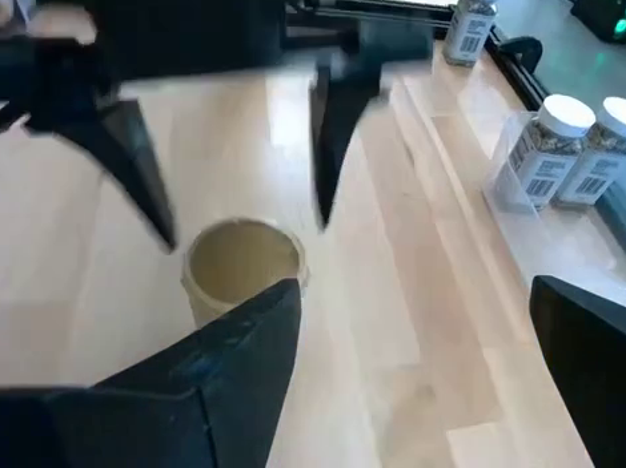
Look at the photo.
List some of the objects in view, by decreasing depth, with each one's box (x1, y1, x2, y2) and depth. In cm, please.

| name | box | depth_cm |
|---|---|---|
| spice jar | [509, 94, 595, 210] | 36.9 |
| beige cup | [182, 218, 306, 328] | 22.9 |

